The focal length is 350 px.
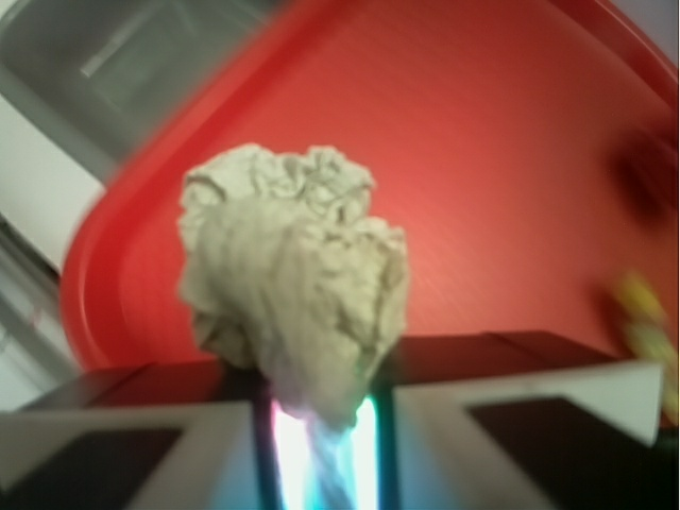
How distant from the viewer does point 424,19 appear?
0.653 feet

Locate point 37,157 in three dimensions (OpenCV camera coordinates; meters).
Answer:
(-0.159, -0.057, 0.182)

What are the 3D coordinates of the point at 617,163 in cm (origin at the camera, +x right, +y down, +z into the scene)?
(17.0, -5.6, 18.8)

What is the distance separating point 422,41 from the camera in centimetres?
19.7

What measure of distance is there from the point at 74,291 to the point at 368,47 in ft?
0.642

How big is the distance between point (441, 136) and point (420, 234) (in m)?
0.057

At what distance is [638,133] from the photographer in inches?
7.48

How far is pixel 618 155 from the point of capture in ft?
0.618

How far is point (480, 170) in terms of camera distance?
0.185m

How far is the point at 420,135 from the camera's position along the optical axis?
187 mm

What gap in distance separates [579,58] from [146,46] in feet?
0.865

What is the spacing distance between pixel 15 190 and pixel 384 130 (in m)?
0.204

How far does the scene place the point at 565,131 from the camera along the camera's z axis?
0.625ft

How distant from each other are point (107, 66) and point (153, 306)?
147mm

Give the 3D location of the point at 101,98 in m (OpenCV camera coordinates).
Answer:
(-0.127, -0.093, 0.191)

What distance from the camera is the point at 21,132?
7.22 inches

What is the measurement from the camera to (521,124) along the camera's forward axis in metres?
0.190

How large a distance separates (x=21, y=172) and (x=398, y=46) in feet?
0.735
